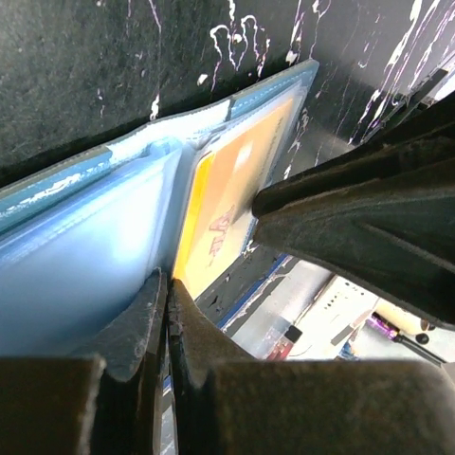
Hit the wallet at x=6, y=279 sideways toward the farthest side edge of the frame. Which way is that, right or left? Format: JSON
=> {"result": "right"}
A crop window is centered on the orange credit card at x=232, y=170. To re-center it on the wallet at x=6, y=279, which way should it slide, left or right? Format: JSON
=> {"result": "left"}
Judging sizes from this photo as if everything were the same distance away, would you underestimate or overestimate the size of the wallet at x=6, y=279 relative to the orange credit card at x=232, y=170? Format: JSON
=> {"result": "overestimate"}
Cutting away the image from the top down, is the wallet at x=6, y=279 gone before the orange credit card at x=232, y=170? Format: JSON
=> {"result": "no"}
